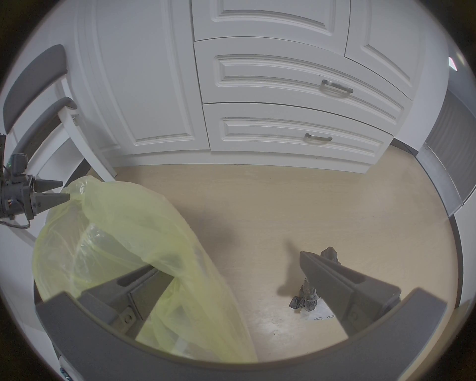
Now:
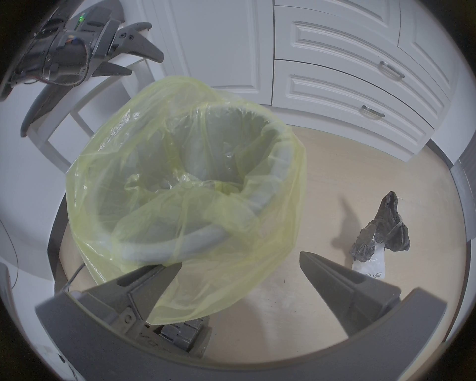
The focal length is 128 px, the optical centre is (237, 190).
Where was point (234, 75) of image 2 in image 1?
[168, 125]
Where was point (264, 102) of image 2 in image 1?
[202, 148]
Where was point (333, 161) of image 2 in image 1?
[278, 199]
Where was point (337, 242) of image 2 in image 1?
[284, 290]
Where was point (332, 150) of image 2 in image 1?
[277, 187]
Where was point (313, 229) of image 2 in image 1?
[256, 282]
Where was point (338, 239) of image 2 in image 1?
[285, 287]
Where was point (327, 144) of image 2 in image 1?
[272, 181]
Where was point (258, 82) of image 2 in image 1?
[192, 129]
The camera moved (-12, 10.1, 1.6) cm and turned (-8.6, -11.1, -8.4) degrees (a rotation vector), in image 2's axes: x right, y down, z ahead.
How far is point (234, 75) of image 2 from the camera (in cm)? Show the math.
In image 1: (168, 125)
Lens distortion: too large to triangulate
Estimated depth ≈ 37.4 cm
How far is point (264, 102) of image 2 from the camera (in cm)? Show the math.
In image 1: (202, 148)
Lens distortion: too large to triangulate
Estimated depth ≈ 44.2 cm
